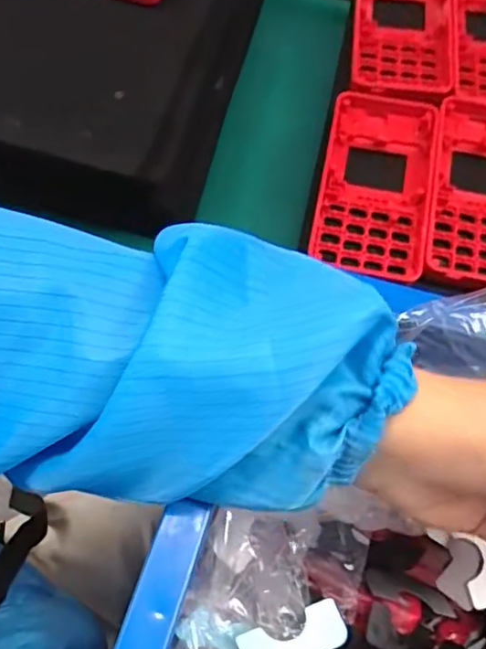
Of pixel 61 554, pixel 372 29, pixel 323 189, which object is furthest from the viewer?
pixel 61 554

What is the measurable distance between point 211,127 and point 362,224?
12.7 centimetres

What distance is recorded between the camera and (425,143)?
0.375 m

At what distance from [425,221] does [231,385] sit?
0.667ft

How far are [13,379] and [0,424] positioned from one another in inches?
0.74

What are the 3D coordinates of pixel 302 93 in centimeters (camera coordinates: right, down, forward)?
(4.1, -16.0, 43.7)

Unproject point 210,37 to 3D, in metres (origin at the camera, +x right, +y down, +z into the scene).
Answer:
(-0.021, -0.170, 0.374)

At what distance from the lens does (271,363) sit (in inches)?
7.51

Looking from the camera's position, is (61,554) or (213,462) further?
(61,554)

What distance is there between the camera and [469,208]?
0.354 metres

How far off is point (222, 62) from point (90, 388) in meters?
0.282

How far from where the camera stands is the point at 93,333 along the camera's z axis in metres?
0.205

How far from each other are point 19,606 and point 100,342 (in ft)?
0.961

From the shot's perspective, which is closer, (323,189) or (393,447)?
(393,447)

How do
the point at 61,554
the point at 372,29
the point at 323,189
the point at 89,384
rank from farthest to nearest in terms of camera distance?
1. the point at 61,554
2. the point at 372,29
3. the point at 323,189
4. the point at 89,384

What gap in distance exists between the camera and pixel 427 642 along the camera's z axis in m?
0.330

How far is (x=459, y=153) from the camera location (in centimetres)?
37.7

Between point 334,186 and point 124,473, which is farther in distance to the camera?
point 334,186

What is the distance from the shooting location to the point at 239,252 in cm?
22.0

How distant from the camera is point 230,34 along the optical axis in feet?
1.370

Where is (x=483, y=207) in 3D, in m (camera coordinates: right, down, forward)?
(0.138, -0.065, 0.355)

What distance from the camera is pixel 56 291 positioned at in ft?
0.679

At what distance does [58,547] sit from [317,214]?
37.2 centimetres
